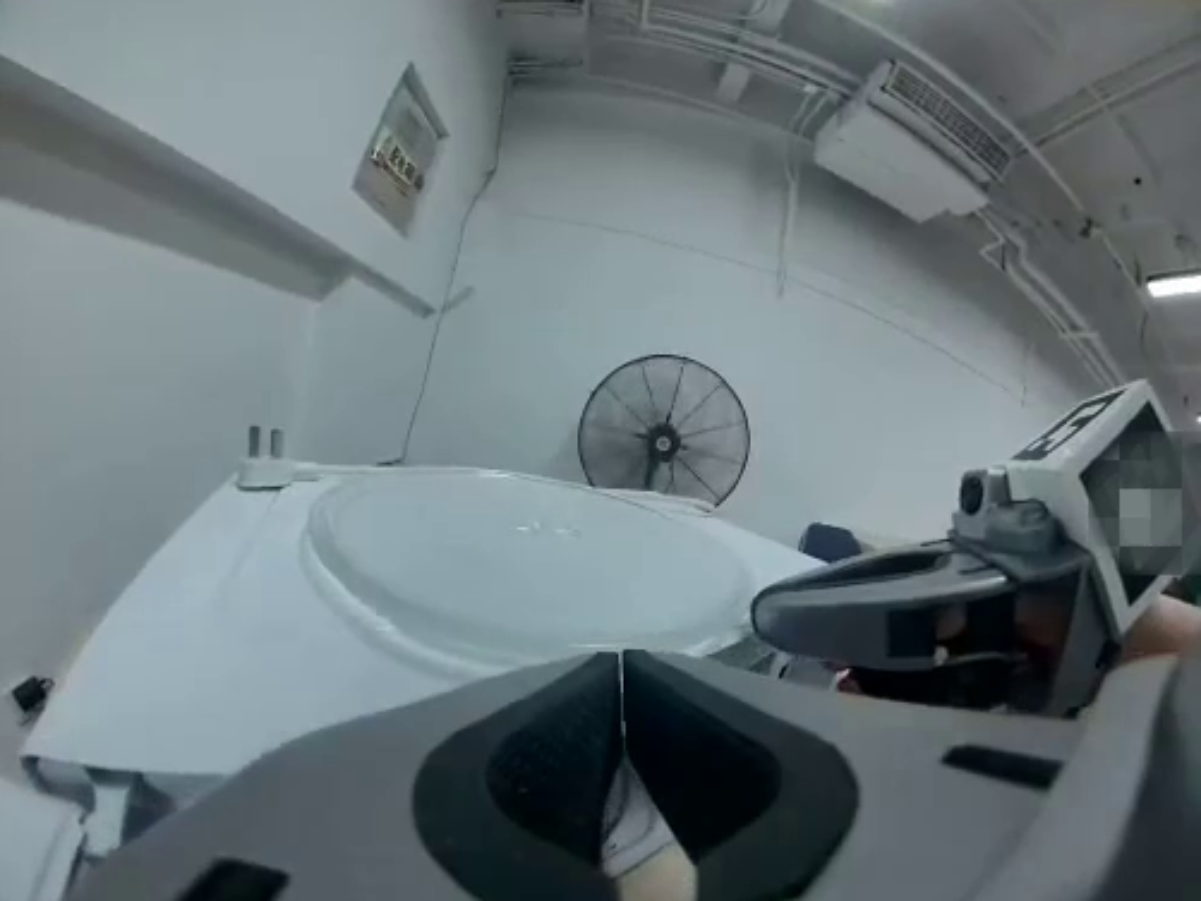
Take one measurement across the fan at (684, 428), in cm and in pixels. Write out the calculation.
Physical size: about 77.0 cm
Edge pixels: (583, 413), (749, 438)
Size in pixels = sqrt((749 - 583)^2 + (438 - 413)^2) = 168 px
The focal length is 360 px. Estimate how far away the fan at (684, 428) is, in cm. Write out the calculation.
Depth = focal length * physical size / size in pixels = 360 * 77.0 / 168 = 165.0 cm
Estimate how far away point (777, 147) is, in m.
1.64
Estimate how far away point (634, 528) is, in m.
0.26
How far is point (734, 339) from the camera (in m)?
1.81
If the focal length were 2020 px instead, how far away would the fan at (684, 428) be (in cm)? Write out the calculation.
Depth = focal length * physical size / size in pixels = 2020 * 77.0 / 168 = 925.8 cm
